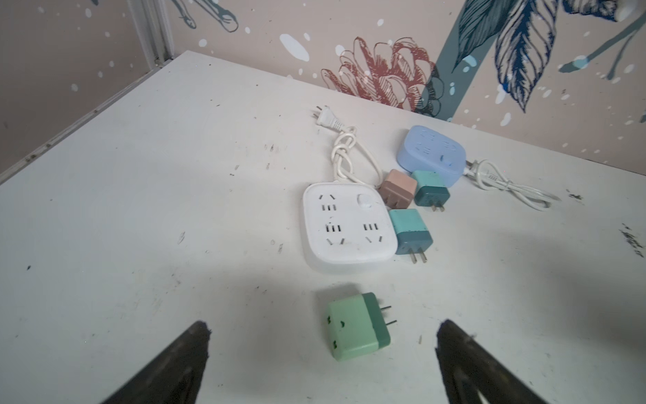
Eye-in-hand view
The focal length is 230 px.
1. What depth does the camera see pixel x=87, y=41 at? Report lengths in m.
0.352
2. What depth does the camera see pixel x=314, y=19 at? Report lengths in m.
0.428
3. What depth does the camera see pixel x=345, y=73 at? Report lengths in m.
0.486
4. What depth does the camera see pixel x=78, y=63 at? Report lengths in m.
0.345
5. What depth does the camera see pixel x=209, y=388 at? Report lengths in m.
0.172
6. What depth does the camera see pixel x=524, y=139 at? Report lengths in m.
0.542
